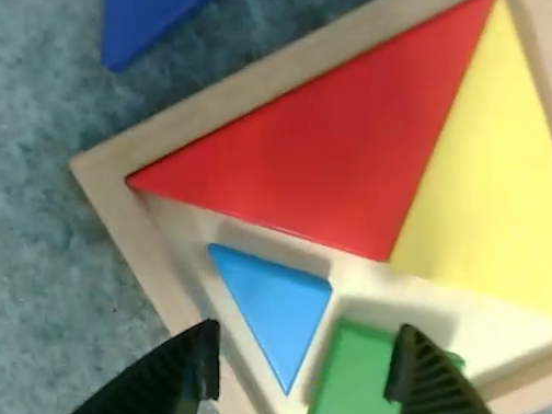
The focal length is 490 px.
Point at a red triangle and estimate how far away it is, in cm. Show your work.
Position in the image: (322, 165)
Opposite edges: (308, 83), (392, 246)
Size in the image = √((392 - 308)² + (246 - 83)²) = 183 px
Physical size ≈ 4.6 cm
Depth = focal length · physical size / size in the image = 490 · 4.6 / 183 = 12.3 cm
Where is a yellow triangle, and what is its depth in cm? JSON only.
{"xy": [493, 227], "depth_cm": 12.9}
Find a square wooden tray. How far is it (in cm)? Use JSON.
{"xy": [161, 237], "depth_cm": 12.9}
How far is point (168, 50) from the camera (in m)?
0.120
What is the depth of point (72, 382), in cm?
14.5
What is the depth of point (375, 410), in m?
0.138
